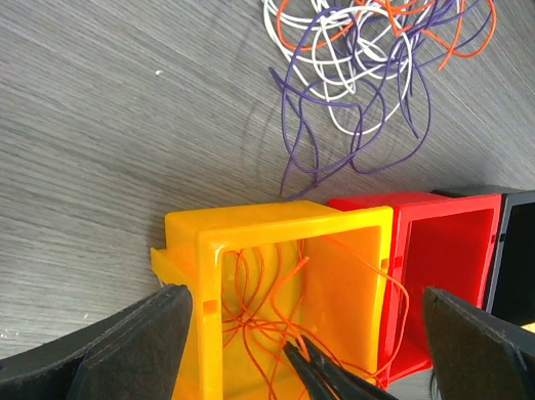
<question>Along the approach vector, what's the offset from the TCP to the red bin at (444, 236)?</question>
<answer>14.3 centimetres</answer>
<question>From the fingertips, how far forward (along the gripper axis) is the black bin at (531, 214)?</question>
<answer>19.4 centimetres</answer>
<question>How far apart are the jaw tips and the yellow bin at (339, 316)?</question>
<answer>13.4 centimetres</answer>
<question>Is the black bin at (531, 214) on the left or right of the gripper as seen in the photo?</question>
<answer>right</answer>
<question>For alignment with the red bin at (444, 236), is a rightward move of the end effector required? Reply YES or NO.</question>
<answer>YES</answer>
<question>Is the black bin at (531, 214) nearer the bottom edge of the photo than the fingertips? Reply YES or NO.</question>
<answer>NO</answer>
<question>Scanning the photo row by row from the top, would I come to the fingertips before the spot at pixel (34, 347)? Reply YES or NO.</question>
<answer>YES</answer>
